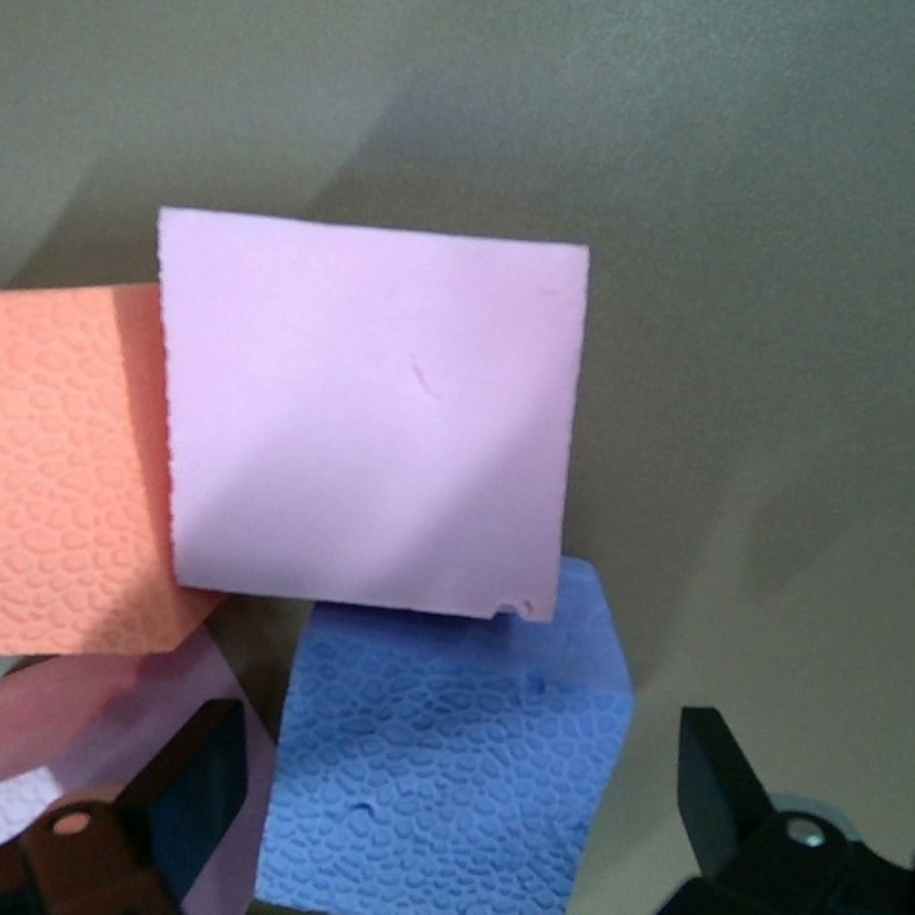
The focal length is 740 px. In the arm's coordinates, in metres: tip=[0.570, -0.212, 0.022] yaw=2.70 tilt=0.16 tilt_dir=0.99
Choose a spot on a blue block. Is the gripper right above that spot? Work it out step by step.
Blue block: at (452, 755)
Where the gripper would land: (462, 744)
Gap right in the image ≈ 0.001 m
Gap up in the image ≈ 0.019 m
Image right, in the arm's axes = (cos(yaw), sin(yaw)) = (cos(2.70), sin(2.70)) = (-0.904, 0.427)
Image up, in the arm's axes = (-sin(yaw), cos(yaw)) = (-0.427, -0.904)
Move = gap right × image right + gap up × image up = 0.001 × (-0.904, 0.427) + 0.019 × (-0.427, -0.904) = (-0.009, -0.017) m
Target = tip + move = (0.570, -0.212) + (-0.009, -0.017) = (0.561, -0.229) m
Length of the move = √((-0.009)² + (-0.017)²) = 0.019 m
Lined up (within 0.02 m)? 0.019 < 0.02, so yes
